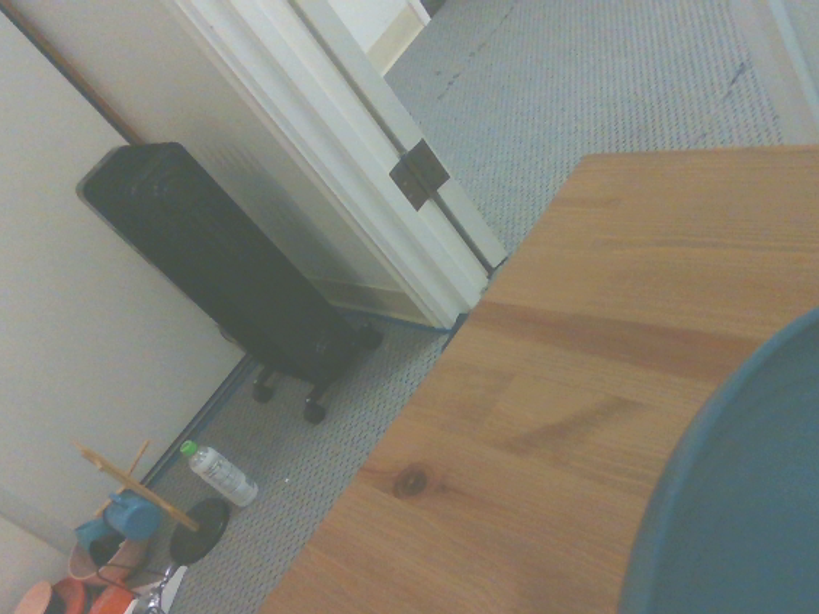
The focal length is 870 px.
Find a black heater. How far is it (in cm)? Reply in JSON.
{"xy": [153, 192], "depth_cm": 165.2}
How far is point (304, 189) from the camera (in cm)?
179.3
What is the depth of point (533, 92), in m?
2.50
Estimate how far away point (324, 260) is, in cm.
208.4
